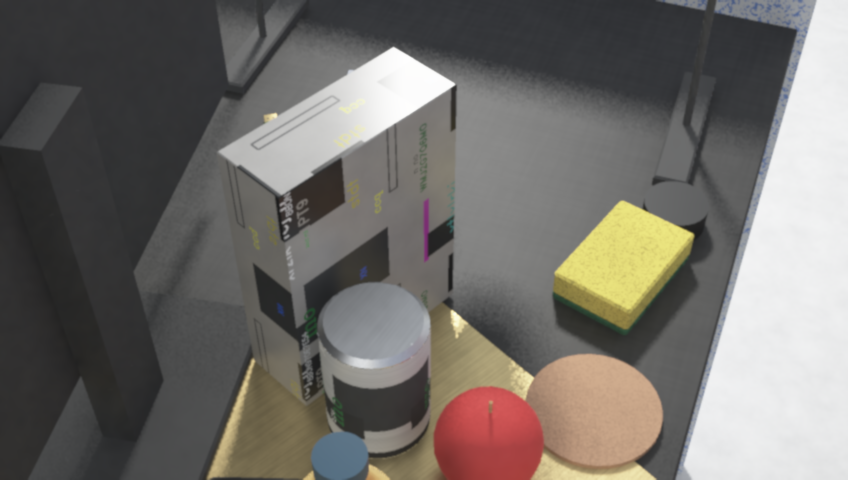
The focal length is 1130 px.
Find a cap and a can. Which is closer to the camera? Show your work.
Cap: pixel (678, 205), depth ~ 93.9 cm
Can: pixel (376, 366), depth ~ 71.2 cm
Depths: 71.2 < 93.9
Closer to the camera: can
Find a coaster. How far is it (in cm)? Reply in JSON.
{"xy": [595, 411], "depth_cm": 81.2}
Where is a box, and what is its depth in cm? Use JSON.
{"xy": [342, 206], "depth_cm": 72.4}
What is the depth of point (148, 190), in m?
0.819
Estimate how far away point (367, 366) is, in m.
0.712
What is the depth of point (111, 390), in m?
0.748
